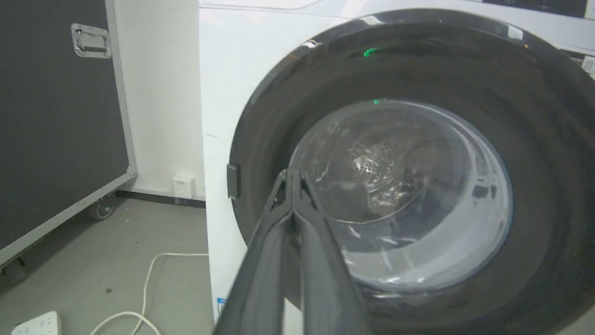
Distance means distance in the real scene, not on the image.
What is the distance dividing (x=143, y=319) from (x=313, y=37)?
2.632 ft

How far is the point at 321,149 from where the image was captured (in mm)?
410

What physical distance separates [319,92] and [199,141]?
0.816m

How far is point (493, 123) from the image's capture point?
32.0cm

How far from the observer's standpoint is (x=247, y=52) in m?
0.337

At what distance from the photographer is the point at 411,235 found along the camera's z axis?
0.439 metres

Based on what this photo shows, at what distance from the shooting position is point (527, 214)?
33.2 cm

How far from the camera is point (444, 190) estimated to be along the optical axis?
412 mm

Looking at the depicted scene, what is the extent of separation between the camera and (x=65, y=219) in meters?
0.753

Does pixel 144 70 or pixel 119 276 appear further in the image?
pixel 144 70

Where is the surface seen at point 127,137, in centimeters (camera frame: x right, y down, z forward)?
(-75.5, -11.0, 101.2)

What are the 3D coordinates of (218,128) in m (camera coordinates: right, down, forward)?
(-0.130, -0.056, 0.385)

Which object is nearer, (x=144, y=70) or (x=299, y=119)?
(x=299, y=119)

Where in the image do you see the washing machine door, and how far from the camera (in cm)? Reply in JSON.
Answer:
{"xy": [404, 195], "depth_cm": 43.0}

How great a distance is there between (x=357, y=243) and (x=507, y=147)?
0.959 feet

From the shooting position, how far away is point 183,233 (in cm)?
95.5

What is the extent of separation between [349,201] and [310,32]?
0.993ft

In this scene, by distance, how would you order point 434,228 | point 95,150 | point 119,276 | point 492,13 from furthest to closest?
point 95,150 > point 119,276 > point 434,228 > point 492,13
